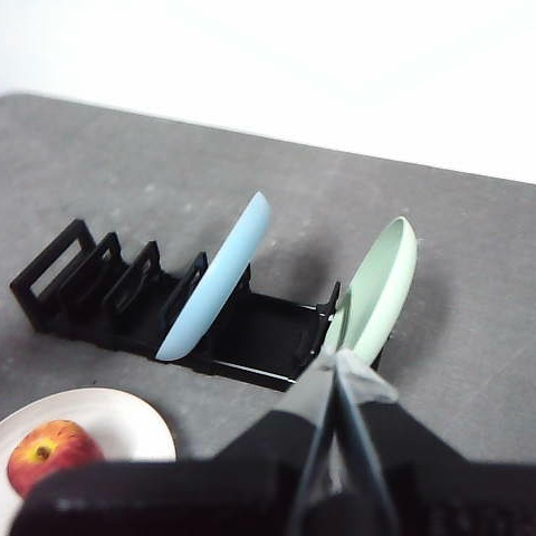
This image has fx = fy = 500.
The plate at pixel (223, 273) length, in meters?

It's about 0.177 m long.

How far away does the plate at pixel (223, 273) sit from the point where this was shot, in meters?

About 0.434 m.

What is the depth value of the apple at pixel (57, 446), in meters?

0.425 m.

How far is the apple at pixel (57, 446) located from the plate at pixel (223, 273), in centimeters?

Approximately 20.0 cm.

